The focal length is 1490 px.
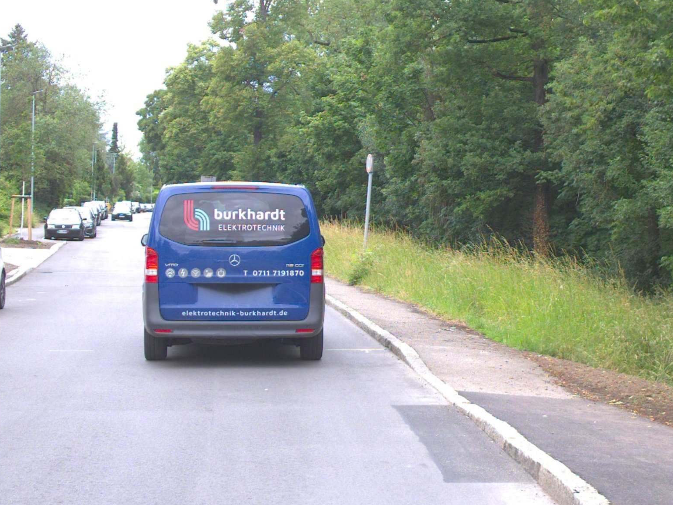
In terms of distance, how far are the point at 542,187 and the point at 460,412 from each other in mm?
37931

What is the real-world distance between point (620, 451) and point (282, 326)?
5.37 metres

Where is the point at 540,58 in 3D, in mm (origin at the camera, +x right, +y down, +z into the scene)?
(6196, -5867, 45274)

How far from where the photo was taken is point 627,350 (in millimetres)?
17742

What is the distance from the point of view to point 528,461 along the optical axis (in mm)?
9371

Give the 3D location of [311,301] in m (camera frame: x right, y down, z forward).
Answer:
(-0.24, 0.47, 14.42)

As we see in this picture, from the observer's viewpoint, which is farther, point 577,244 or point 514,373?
point 577,244

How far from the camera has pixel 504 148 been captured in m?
46.6

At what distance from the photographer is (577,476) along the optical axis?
811 cm

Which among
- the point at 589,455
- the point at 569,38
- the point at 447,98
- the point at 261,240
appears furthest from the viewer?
the point at 447,98

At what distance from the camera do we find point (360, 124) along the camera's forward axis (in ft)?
225

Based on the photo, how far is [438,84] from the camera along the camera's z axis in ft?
175

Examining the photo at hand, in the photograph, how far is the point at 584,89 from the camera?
130 feet

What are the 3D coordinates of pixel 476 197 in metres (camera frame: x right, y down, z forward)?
(4.68, -1.84, 49.87)

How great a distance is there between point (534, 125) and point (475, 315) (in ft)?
84.6

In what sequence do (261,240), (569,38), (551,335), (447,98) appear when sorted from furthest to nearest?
(447,98) → (569,38) → (551,335) → (261,240)

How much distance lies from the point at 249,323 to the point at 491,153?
3277 cm

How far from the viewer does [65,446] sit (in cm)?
984

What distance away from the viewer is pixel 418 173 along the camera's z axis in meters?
57.8

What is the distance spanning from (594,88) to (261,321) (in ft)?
86.4

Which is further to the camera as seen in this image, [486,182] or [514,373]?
[486,182]

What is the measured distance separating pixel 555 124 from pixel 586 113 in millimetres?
3095
